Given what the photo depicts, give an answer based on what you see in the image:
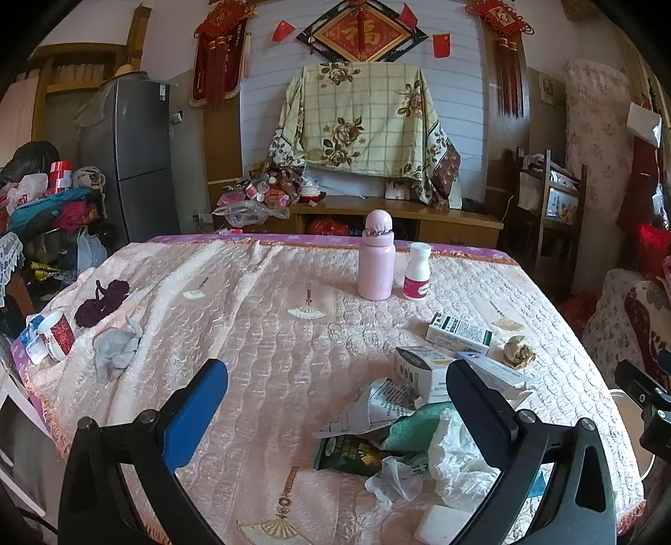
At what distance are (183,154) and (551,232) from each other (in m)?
2.737

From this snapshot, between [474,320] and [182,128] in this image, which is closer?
[474,320]

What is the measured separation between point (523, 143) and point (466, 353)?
1855mm

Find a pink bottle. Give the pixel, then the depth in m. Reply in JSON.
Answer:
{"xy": [376, 261], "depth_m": 0.455}

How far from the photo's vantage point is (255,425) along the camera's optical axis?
25.9 cm

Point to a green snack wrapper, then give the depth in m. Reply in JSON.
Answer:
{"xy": [347, 452], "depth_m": 0.211}

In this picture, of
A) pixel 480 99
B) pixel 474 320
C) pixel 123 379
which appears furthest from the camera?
pixel 480 99

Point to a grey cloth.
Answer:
(115, 347)

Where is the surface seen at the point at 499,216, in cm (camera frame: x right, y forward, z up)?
(116.4, 150.8, 50.4)

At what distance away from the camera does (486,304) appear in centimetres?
47.1

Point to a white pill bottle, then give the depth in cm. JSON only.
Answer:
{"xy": [417, 272], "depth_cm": 46.5}

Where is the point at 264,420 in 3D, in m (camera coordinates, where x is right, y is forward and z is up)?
(-0.083, 0.267, -0.156)

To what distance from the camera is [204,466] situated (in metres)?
0.202

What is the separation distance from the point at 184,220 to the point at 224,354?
6.902 ft

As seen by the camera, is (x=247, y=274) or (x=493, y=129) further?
(x=493, y=129)

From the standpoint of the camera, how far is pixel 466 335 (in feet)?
1.156

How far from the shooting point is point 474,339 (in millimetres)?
341

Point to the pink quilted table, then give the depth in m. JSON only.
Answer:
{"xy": [259, 336], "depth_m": 0.404}

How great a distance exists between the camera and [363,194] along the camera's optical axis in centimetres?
168.6

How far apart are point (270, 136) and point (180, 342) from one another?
1.663 meters

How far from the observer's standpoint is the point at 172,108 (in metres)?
1.465

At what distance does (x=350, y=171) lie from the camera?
1.529 meters

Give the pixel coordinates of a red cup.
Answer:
(56,336)
